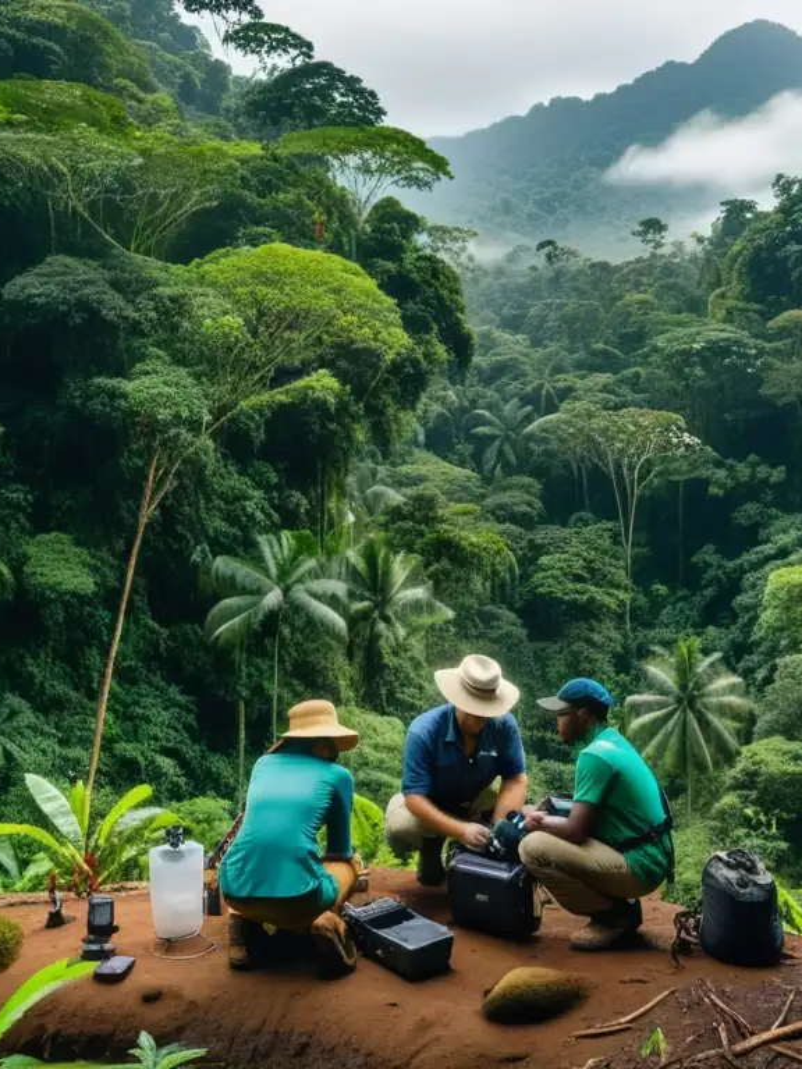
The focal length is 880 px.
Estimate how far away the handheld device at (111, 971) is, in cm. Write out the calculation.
Endpoints: (93, 970), (132, 970)
Real size ≈ 13.8 cm
Apparent size = 132 - 93 = 39 px
Depth = focal length × real size / apparent size = 880 × 13.8 / 39 = 311.4 cm
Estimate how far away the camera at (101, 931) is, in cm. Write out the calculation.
Endpoints: (104, 893), (95, 961)
Real size ≈ 26.4 cm
Apparent size = √((104 - 95)² + (961 - 893)²) = 69 px
Depth = focal length × real size / apparent size = 880 × 26.4 / 69 = 336.7 cm
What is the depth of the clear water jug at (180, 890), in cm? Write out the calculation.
Endpoints: (181, 842), (180, 940)
Real size ≈ 38.4 cm
Apparent size = √((181 - 180)² + (940 - 842)²) = 98 px
Depth = focal length × real size / apparent size = 880 × 38.4 / 98 = 344.8 cm
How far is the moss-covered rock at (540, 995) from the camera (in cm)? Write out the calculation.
Endpoints: (484, 995), (585, 995)
Real size ≈ 32.6 cm
Apparent size = 585 - 484 = 101 px
Depth = focal length × real size / apparent size = 880 × 32.6 / 101 = 284.0 cm
